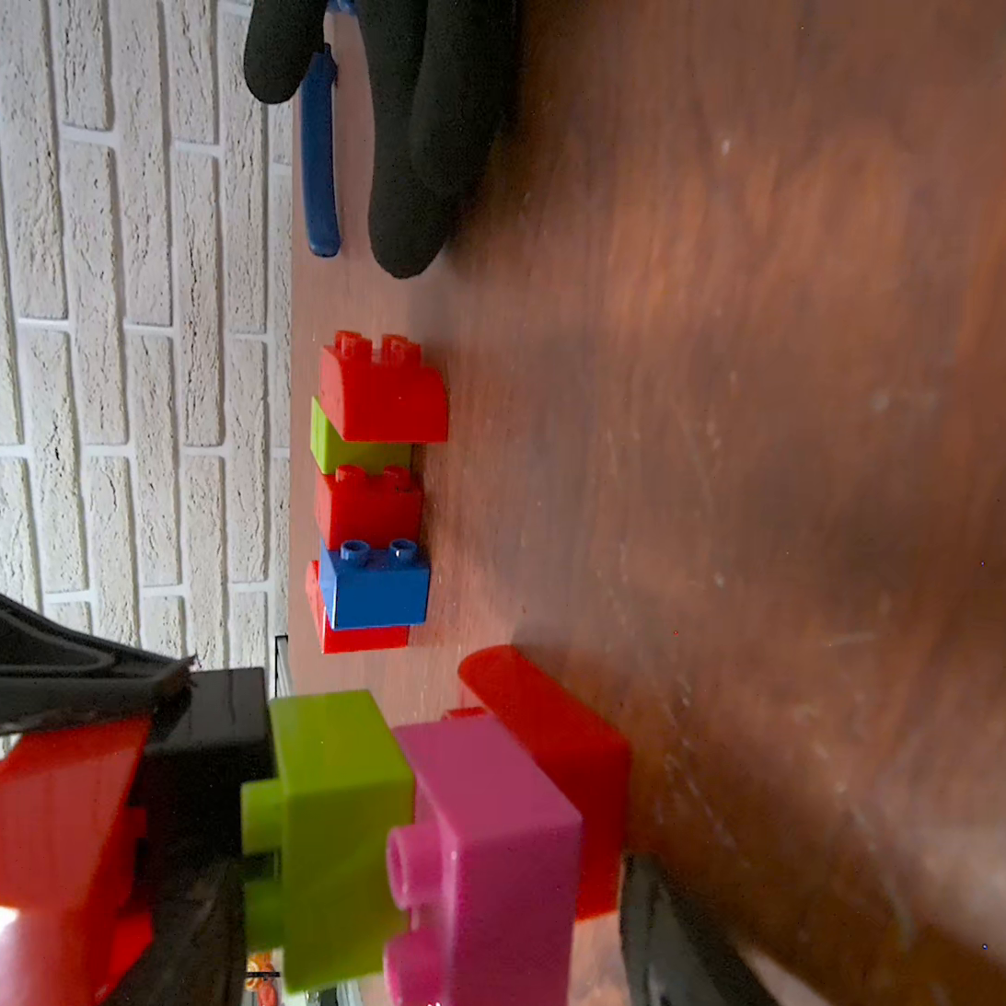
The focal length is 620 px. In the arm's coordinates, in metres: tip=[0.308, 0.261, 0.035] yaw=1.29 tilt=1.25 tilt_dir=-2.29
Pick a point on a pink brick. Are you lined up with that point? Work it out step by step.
Pink brick: at (488, 880)
Where the gripper would land, going straight down: (445, 895)
Error right in the picture ≈ 0.016 m
Error up in the picture ≈ 0.011 m
Picture right, in the arm's axes = (cos(yaw), sin(yaw)) = (cos(1.29), sin(1.29)) = (0.277, 0.961)
Picture up, in the arm's axes = (-sin(yaw), cos(yaw)) = (-0.961, 0.277)
Move = error right × picture right + error up × picture up = 0.016 × (0.277, 0.961) + 0.011 × (-0.961, 0.277) = (-0.006, 0.018) m
New position = tip + move = (0.308, 0.261) + (-0.006, 0.018) = (0.302, 0.279) m
Distance to move = √((-0.006)² + 0.018²) = 0.019 m
Lined up (within 0.02 m)? 0.019 < 0.02, so yes
